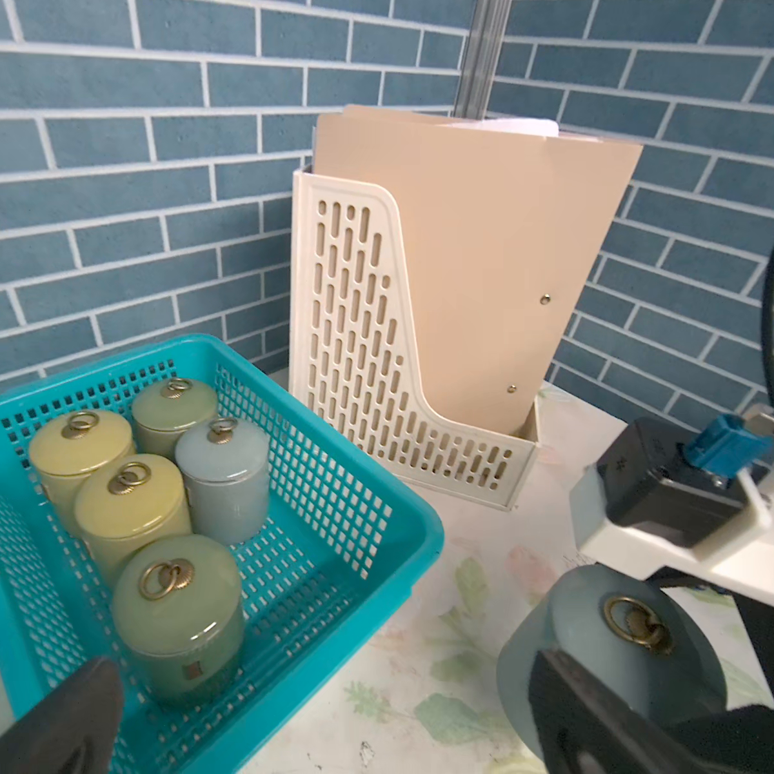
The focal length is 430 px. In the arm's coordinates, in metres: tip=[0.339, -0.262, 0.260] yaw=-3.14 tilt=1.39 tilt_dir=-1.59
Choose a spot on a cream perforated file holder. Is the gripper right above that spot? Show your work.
Cream perforated file holder: pixel (364, 347)
Where the gripper would land: below the image
Error right in the image ~ 0.047 m
Error up in the image ~ 0.320 m
Image right, in the arm's axes = (cos(yaw), sin(yaw)) = (cos(-3.14), sin(-3.14)) = (-1.000, -0.002)
Image up, in the arm's axes = (-sin(yaw), cos(yaw)) = (0.002, -1.000)
Move = error right * image right + error up * image up = 0.047 * (-1.000, -0.002) + 0.320 * (0.002, -1.000) = (-0.046, -0.320) m
Goal = tip + move = (0.339, -0.262) + (-0.046, -0.320) = (0.293, -0.582) m
Distance to move = sqrt((-0.046)**2 + (-0.320)**2) = 0.323 m
Lined up (within 0.02 m)? 0.323 >= 0.02, so no
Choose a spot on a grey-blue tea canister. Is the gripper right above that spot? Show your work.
Grey-blue tea canister: pixel (582, 623)
Where the gripper would land: below the image
Error right in the image ~ 0.139 m
Error up in the image ~ 0.067 m
Image right, in the arm's axes = (cos(yaw), sin(yaw)) = (cos(-3.14), sin(-3.14)) = (-1.000, -0.002)
Image up, in the arm's axes = (-sin(yaw), cos(yaw)) = (0.002, -1.000)
Move = error right * image right + error up * image up = 0.139 * (-1.000, -0.002) + 0.067 * (0.002, -1.000) = (-0.139, -0.067) m
Goal = tip + move = (0.339, -0.262) + (-0.139, -0.067) = (0.200, -0.329) m
Distance to move = sqrt((-0.139)**2 + (-0.067)**2) = 0.154 m
Lined up (within 0.02 m)? 0.154 >= 0.02, so no
